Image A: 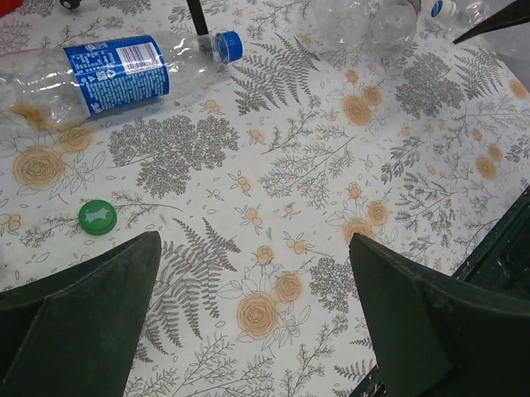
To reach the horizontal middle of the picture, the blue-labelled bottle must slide right.
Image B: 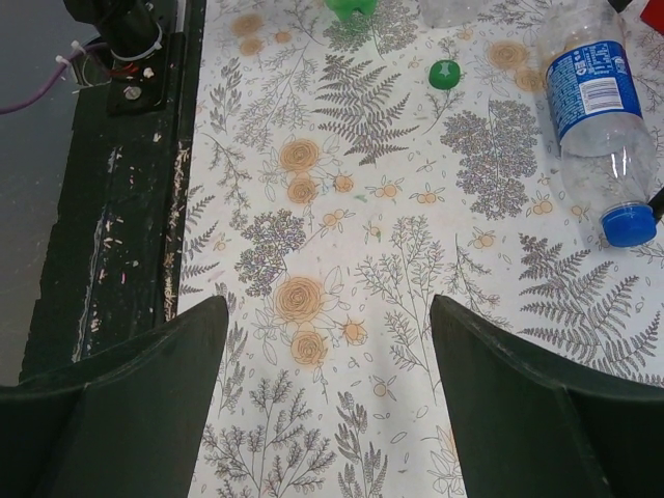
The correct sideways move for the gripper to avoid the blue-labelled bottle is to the left.
